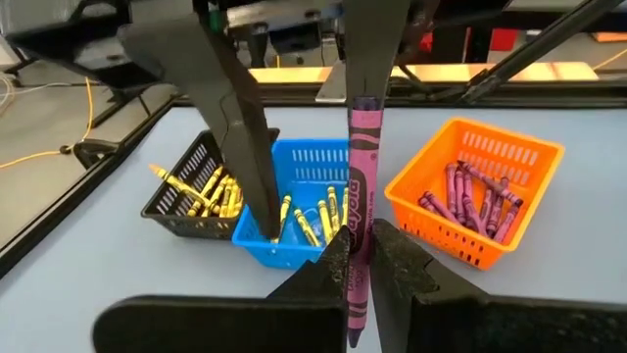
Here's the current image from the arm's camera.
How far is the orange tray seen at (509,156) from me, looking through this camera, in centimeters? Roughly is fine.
About 34 cm

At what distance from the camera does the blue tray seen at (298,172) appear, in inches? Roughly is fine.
About 15 in

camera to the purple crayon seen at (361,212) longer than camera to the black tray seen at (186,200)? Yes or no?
No

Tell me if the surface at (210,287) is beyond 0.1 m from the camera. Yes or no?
Yes

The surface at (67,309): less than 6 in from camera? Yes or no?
No

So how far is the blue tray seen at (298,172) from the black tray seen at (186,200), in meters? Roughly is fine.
About 0.14 m

